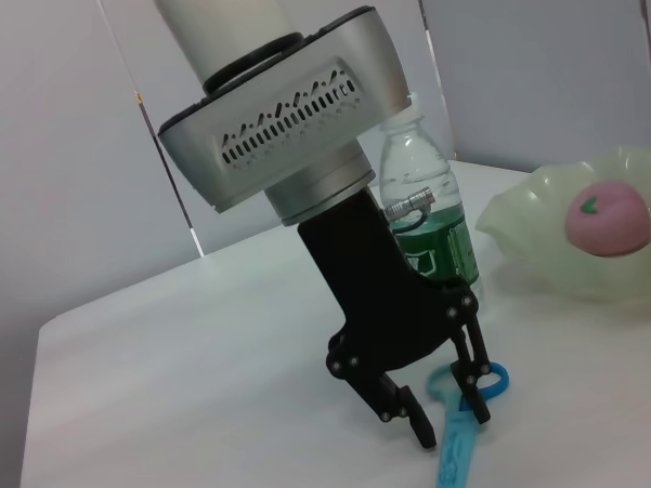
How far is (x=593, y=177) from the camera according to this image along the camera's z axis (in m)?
0.587

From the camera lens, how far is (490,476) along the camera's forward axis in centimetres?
35.3

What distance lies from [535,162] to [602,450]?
0.516 m

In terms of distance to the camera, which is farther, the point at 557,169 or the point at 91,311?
the point at 91,311

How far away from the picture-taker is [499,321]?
497mm

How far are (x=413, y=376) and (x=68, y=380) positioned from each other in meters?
0.356

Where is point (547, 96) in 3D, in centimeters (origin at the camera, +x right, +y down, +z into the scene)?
(24.8, -16.5, 73.2)

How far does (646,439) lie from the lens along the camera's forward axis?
1.124 ft

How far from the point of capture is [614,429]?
357 millimetres

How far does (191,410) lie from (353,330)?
223mm

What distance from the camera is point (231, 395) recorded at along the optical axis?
0.518m

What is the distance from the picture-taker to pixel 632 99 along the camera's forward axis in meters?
0.615

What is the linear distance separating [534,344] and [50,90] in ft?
2.076

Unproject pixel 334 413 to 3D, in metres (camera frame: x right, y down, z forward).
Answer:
(0.006, 0.117, 0.451)

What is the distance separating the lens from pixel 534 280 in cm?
54.1

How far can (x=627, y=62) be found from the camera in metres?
0.602

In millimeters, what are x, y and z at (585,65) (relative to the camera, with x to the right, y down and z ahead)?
(260, -179, 656)

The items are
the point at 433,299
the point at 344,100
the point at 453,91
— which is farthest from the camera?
the point at 453,91

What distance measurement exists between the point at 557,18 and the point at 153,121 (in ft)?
1.617

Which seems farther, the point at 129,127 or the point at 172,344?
the point at 129,127

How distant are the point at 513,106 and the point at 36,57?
57.0 centimetres

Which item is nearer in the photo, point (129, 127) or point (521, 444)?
point (521, 444)

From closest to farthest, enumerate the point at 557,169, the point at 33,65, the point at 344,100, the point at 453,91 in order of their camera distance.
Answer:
the point at 344,100 → the point at 557,169 → the point at 33,65 → the point at 453,91
